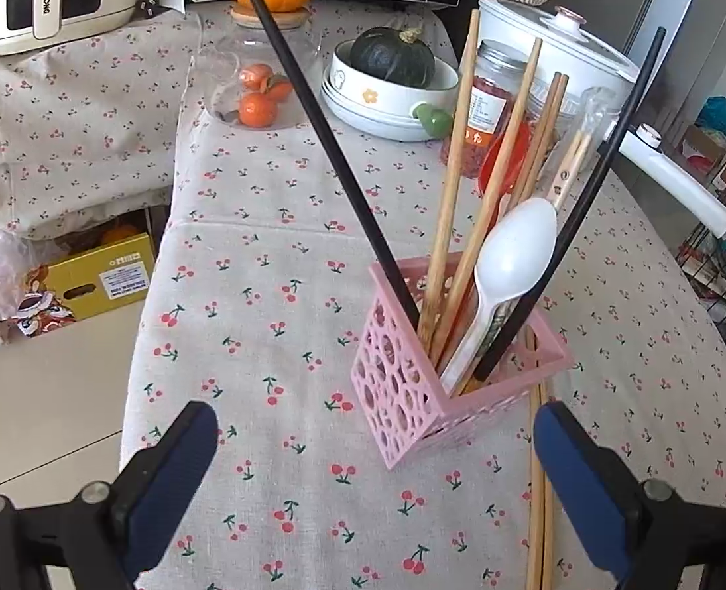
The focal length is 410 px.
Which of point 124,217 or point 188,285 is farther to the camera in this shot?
point 124,217

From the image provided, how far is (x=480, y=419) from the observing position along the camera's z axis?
198mm

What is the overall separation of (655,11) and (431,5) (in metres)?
0.393

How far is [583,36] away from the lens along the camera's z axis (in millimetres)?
379

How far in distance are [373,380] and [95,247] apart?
0.479 meters

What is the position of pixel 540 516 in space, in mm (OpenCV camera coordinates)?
(109, 137, 208)

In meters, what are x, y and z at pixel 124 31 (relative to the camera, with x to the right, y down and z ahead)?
(-0.305, -0.333, 0.371)

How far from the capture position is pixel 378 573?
181 millimetres

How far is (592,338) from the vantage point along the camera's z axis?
1.037 feet

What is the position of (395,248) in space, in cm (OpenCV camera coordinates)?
(2.7, -3.8, 33.3)

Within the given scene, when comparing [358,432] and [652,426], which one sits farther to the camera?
[652,426]

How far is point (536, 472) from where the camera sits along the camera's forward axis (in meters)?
0.229

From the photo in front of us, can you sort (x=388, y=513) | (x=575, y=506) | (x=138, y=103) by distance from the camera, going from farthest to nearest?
1. (x=138, y=103)
2. (x=388, y=513)
3. (x=575, y=506)

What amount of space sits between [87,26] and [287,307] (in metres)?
0.446

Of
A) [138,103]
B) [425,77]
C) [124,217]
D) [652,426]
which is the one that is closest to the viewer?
[652,426]

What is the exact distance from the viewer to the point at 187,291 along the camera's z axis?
0.268 metres

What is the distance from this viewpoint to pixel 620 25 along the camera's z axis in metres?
0.484

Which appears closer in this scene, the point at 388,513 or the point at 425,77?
the point at 388,513

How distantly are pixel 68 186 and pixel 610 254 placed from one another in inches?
26.85

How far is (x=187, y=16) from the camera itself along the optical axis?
40.4 centimetres

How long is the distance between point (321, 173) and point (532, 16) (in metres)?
0.346

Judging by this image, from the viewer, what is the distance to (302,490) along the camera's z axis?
0.670ft

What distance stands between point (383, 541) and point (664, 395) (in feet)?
0.927
